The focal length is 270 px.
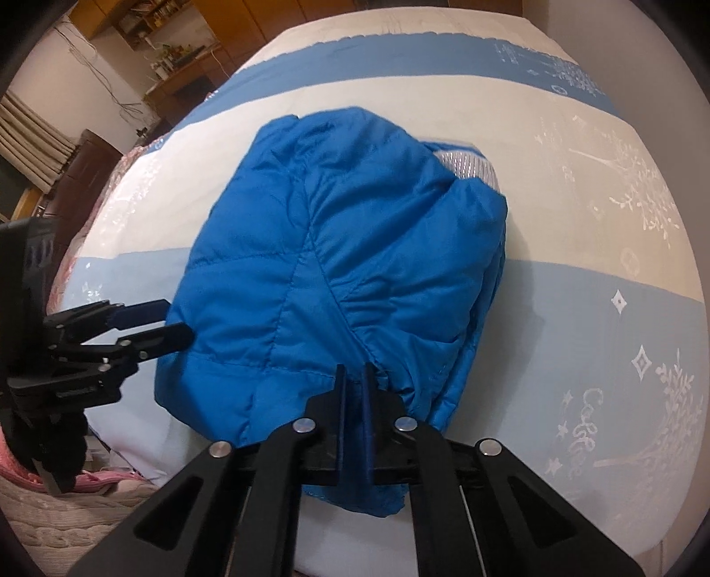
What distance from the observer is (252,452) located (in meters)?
0.07

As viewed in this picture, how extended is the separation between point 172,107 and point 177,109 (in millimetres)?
75

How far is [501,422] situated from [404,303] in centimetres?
13.8

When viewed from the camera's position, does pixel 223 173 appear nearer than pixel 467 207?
No

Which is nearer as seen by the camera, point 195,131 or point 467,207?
point 467,207

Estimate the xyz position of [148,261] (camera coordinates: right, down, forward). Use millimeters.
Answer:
(-341, -68, 356)

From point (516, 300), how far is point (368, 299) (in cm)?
14.8

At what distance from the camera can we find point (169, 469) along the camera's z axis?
233mm

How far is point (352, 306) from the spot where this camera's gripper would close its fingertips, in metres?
0.04

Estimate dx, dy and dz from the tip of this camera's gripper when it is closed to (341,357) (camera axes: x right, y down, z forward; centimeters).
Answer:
(-0.8, -0.8, 1.1)

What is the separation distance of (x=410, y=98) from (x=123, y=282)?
0.58 m

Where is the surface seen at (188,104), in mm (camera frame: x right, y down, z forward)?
(-1702, -2044, 1864)

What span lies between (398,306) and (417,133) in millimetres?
273

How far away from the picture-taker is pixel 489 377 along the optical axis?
19.5 cm

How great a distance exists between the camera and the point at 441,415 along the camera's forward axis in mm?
143

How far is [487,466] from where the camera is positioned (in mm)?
59

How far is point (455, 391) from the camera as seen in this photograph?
0.15 metres

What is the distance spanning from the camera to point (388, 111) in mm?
324

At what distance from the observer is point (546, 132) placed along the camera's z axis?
0.25 metres

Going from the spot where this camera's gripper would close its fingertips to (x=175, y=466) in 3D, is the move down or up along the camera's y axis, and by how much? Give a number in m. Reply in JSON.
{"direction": "down", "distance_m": 0.162}

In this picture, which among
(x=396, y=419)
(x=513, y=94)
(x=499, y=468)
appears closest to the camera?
(x=499, y=468)

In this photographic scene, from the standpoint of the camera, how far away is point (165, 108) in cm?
183.3

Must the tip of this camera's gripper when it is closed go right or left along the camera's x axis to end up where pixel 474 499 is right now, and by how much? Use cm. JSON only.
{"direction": "right", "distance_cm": 3.4}

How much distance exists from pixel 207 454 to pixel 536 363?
23.1 cm

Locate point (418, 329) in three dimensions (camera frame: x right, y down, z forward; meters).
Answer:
(0.034, 0.014, 0.139)

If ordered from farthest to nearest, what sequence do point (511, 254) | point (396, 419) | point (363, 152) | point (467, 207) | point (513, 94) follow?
point (513, 94), point (511, 254), point (363, 152), point (467, 207), point (396, 419)

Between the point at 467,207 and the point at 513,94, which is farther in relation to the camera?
the point at 513,94
